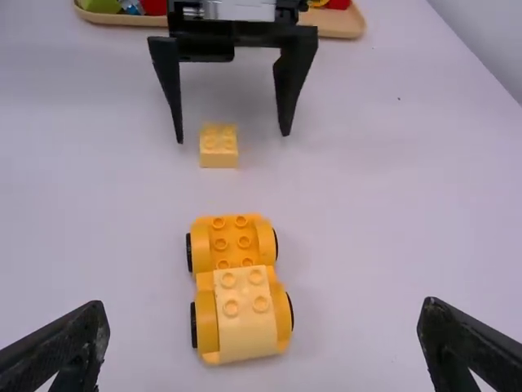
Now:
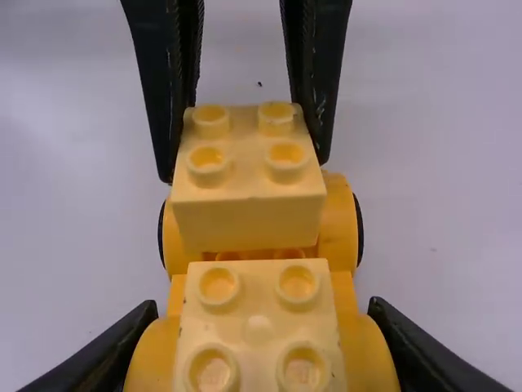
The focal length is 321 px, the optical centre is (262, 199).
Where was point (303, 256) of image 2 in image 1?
[254, 262]
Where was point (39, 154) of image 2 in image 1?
[77, 194]
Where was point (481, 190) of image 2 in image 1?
[336, 222]
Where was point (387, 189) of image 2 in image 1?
[291, 221]
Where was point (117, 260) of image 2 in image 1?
[150, 265]
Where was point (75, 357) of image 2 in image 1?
on the gripper
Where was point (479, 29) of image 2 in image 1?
[355, 105]
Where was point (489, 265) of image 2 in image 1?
[333, 261]
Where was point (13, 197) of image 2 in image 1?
[71, 226]
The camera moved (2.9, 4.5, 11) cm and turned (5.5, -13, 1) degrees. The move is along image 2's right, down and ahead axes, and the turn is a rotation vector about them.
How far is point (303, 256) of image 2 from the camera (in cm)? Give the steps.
Match in image 1: (254, 262)
Lens distortion: small
Corrected for the turn = (254, 262) rotated by (-5.5, 13, -1) degrees = (330, 296)
Shift in y = 296 - 256 = 40 px
Pixels from centre = 296 - 199 = 97 px
Depth = (focal length × move down - pixels from centre × move ahead) / shift = (321 × 4.5 - 97 × 11) / 40 = (1444.5 - 1067) / 40 = 377.5 / 40 = 9.4 cm
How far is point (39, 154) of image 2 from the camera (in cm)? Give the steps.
Match in image 1: (77, 194)
Lens distortion: small
Corrected for the turn = (77, 194) rotated by (-5.5, 13, -1) degrees = (164, 226)
Shift in x = 164 - 39 = 125 px
Pixels from centre = 164 - 262 = -98 px
Depth = (focal length × move right - pixels from centre × move ahead) / shift = (321 × 2.9 - (-98) × 11) / 125 = (930.9 - (-1078)) / 125 = 2008.9 / 125 = 16.1 cm
